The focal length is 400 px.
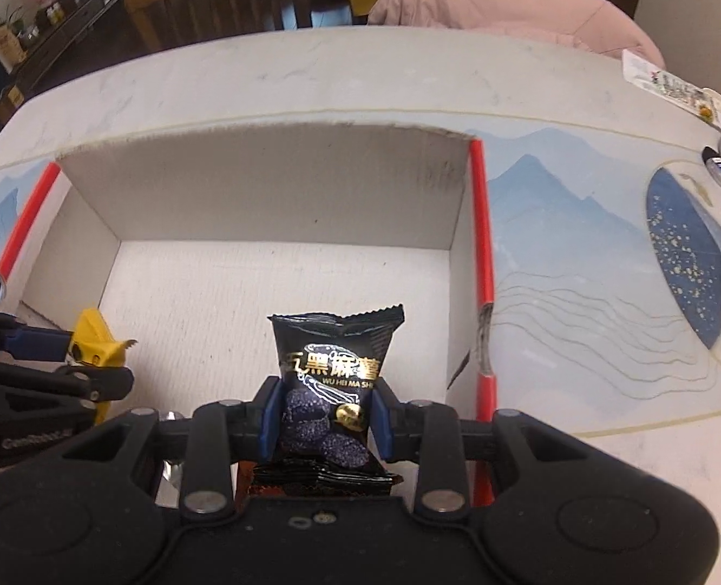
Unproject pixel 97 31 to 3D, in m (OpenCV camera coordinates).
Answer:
(-2.056, -2.126, 2.205)

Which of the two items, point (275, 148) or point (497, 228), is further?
point (497, 228)

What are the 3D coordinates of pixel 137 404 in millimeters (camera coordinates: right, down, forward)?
(-154, 79, 243)

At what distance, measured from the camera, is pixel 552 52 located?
40.8cm

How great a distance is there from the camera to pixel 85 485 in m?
0.050

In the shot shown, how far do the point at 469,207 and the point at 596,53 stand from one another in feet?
1.492

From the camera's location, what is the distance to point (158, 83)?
16.48 inches

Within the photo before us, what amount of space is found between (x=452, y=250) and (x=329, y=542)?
0.773 feet

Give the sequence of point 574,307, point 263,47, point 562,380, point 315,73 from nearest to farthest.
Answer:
1. point 562,380
2. point 574,307
3. point 315,73
4. point 263,47

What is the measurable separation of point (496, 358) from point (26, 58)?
2947mm

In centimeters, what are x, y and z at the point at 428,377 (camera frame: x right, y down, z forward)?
(4.3, 5.3, 24.5)

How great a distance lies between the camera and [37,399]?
0.105 meters

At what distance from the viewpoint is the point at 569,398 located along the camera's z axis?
233mm

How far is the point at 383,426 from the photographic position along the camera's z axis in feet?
0.355

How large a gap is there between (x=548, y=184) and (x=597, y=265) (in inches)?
3.25

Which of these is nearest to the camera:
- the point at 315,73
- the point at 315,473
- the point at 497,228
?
the point at 315,473

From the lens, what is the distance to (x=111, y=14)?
7.687 ft

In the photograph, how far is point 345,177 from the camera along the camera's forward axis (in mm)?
229

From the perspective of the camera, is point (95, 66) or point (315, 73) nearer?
point (315, 73)

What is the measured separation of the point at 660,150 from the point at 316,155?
381mm

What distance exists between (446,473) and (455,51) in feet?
1.549

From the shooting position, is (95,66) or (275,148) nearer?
(275,148)

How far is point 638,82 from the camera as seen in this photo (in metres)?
0.382
